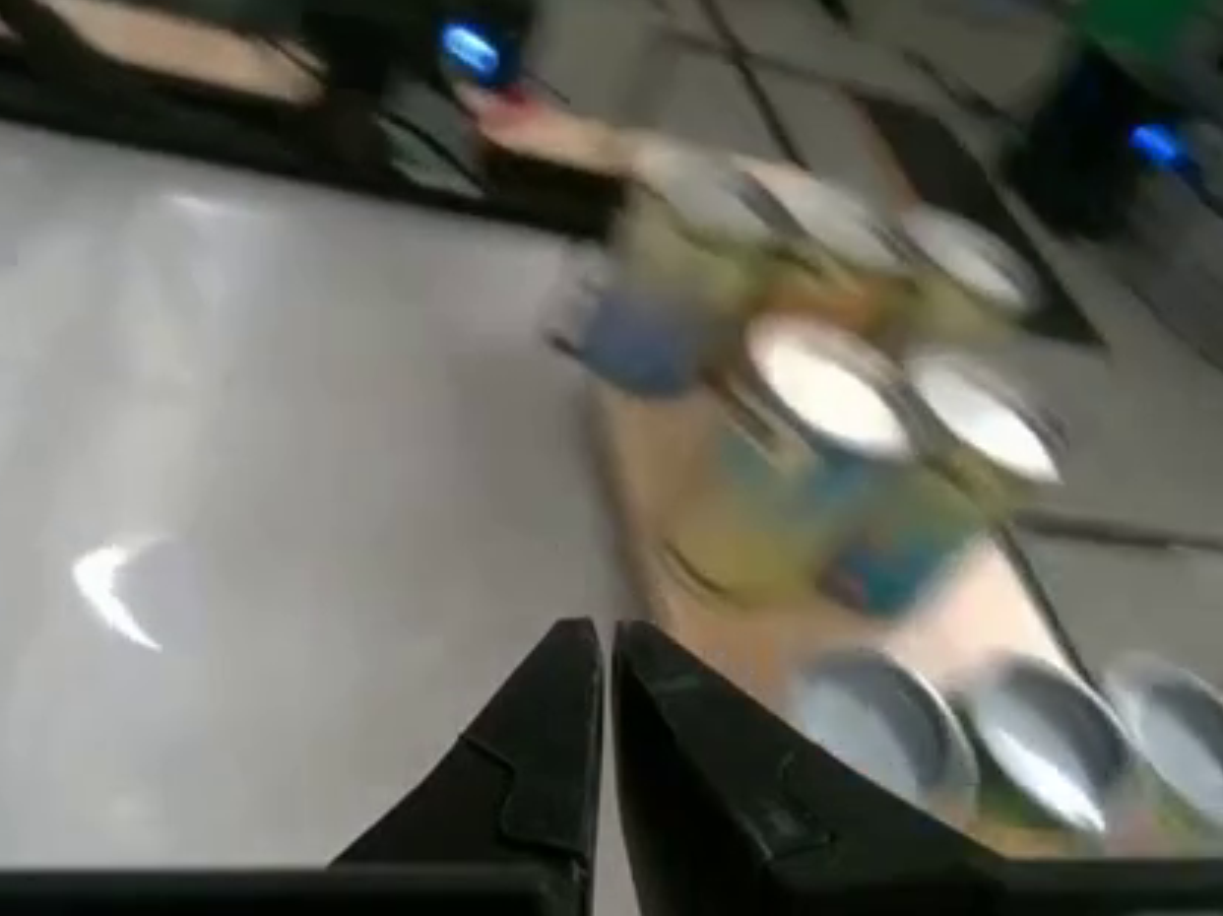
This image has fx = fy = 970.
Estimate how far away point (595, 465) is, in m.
0.502
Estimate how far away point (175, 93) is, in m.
0.600
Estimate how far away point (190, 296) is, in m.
0.499
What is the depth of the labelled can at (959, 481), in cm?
39.3
